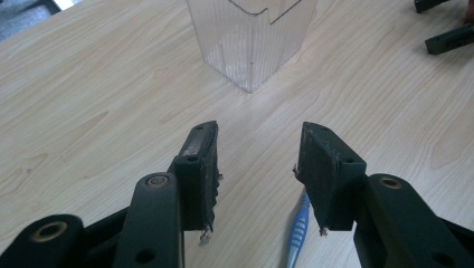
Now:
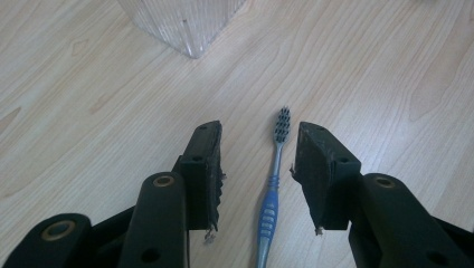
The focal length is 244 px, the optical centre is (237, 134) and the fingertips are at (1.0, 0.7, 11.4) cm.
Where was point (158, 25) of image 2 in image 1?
[226, 63]
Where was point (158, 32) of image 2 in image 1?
[223, 69]
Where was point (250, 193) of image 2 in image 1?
[284, 208]
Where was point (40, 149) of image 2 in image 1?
[117, 145]
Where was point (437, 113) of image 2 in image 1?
[457, 165]
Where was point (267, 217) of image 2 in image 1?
[298, 229]
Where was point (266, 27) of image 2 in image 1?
[310, 76]
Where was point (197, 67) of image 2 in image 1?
[250, 100]
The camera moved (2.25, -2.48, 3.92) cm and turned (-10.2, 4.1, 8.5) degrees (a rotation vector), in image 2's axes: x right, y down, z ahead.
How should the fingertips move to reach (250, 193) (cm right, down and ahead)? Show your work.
In image 1: (284, 208)
Lens distortion: small
Corrected for the turn = (284, 208) rotated by (10.2, -4.1, -8.5) degrees = (272, 156)
Disparity in y = 156 − 193 = -37 px
Pixels from centre = 156 − 134 = 22 px
Depth = (focal length × move down − pixels from centre × move ahead) / disparity = (244 × (-2.48) − 22 × 3.92) / (-37) = (-605.12 − 86.24) / (-37) = -691.36 / (-37) = 18.7 cm
Right of the camera = (x − centre x) × depth / focal length = (250 − 237) × 18.7 / 244 = 1.0 cm
Down from the camera = (y − centre y) × depth / focal length = (193 − 134) × 18.7 / 244 = 4.5 cm
From the fingertips = (right, down, depth) − fingertips = (1.0, 4.5, 18.7) − (1.0, 0.7, 11.4) = (0.0, 3.8, 7.3) cm
Would closing now pinch that exact spot? no
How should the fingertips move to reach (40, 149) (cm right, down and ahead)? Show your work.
In image 1: (117, 145)
Lens distortion: small
Corrected for the turn = (117, 145) rotated by (10.2, -4.1, -8.5) degrees = (94, 121)
Disparity in x = 94 − 40 = 54 px
Pixels from centre = 94 − 237 = -143 px
Depth = (focal length × move right − pixels from centre × move ahead) / disparity = (244 × 2.25 − (-143) × 3.92) / 54 = (549 − (-560.56)) / 54 = 1109.56 / 54 = 20.5 cm
Right of the camera ≈ -16.7 cm
Down from the camera ≈ 1.3 cm
From the fingertips = (right, down, depth) − fingertips = (-16.7, 1.3, 20.5) − (1.0, 0.7, 11.4) = (-17.7, 0.6, 9.1) cm
Would closing now pinch that exact spot? no
